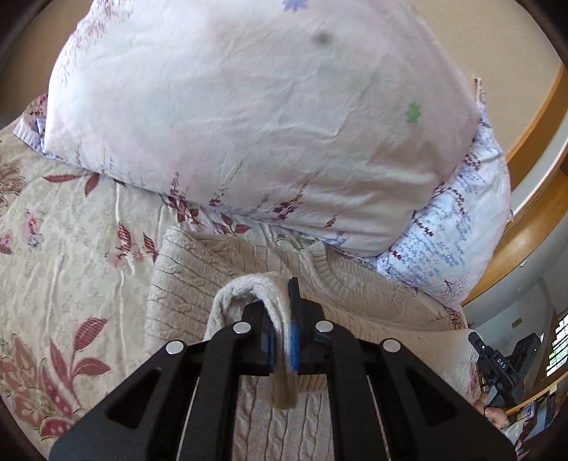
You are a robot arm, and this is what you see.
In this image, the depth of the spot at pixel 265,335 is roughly 8 centimeters.
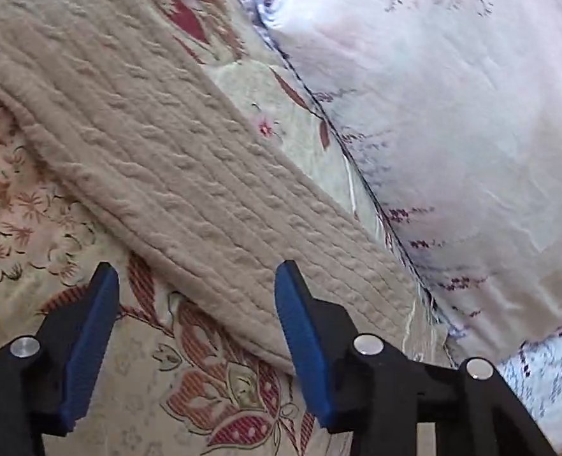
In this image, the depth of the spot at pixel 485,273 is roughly 34 centimeters.
